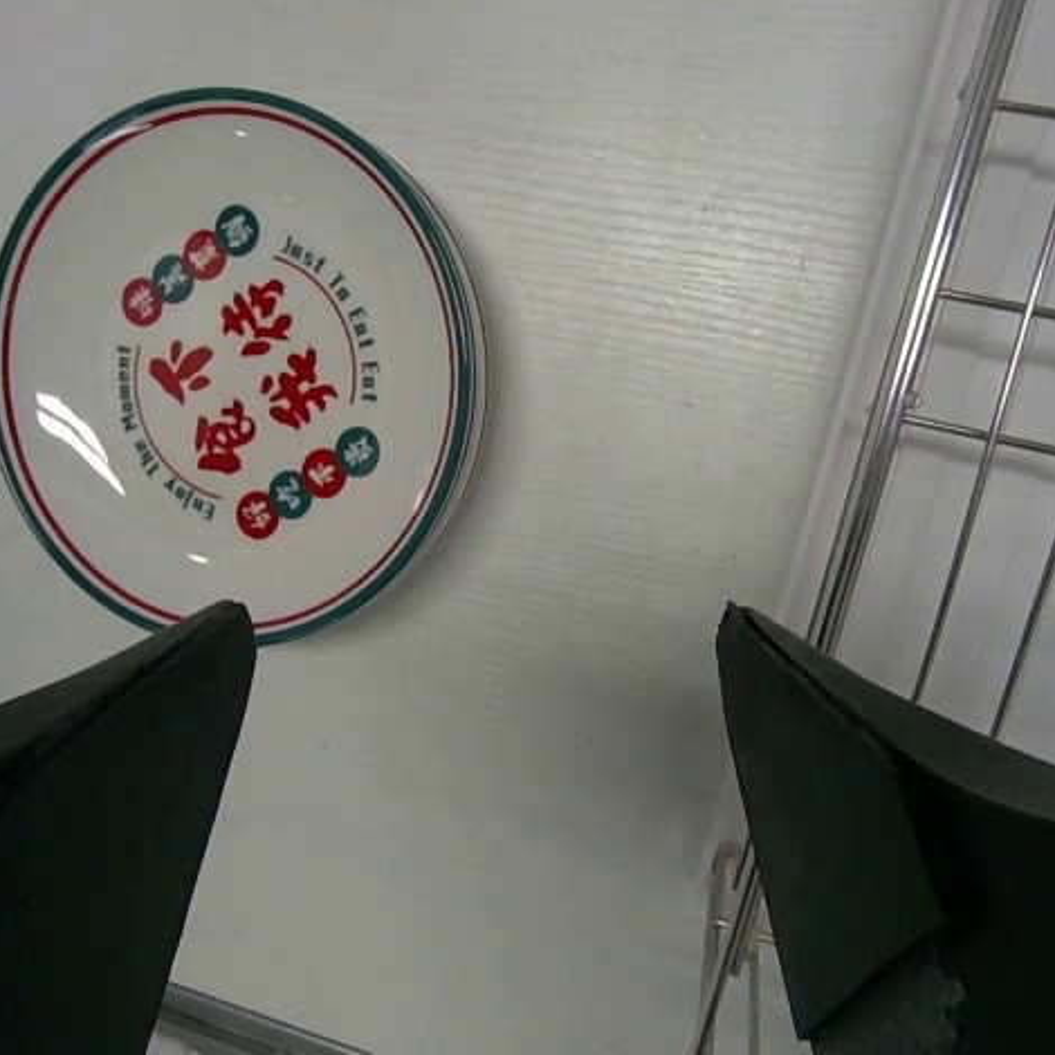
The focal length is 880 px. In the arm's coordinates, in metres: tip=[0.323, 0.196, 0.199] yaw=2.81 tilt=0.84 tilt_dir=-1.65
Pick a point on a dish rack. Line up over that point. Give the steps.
Dish rack: at (1026, 566)
Going straight down, the gripper lands at: (636, 538)
Error right in the picture: about 0.128 m
Error up in the picture: about -0.004 m
Picture right, in the arm's axes = (cos(yaw), sin(yaw)) = (cos(2.81), sin(2.81)) = (-0.946, 0.326)
Picture up, in the arm's axes = (-sin(yaw), cos(yaw)) = (-0.326, -0.946)
Move = error right * picture right + error up * picture up = 0.128 * (-0.946, 0.326) + (-0.004) * (-0.326, -0.946) = (-0.120, 0.046) m
New position = tip + move = (0.323, 0.196) + (-0.120, 0.046) = (0.203, 0.242) m
Distance to move = sqrt((-0.120)^2 + 0.046^2) = 0.129 m
Already lined up (within 0.02 m)? 0.129 >= 0.02, so no
